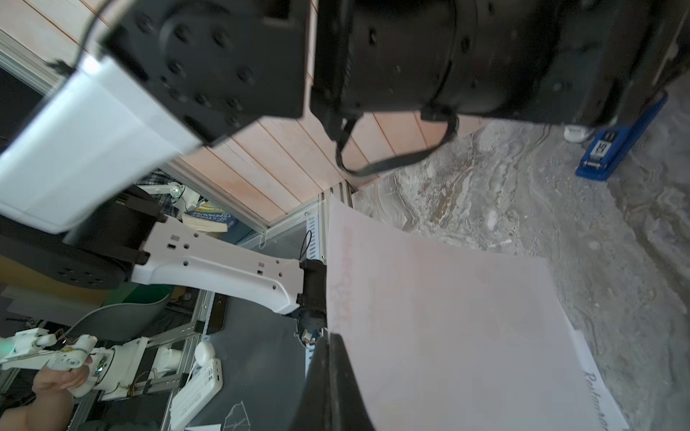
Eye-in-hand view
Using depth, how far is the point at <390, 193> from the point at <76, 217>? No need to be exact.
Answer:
483 mm
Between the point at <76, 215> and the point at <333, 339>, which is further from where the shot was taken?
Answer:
the point at <76, 215>
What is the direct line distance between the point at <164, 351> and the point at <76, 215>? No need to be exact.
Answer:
737 mm
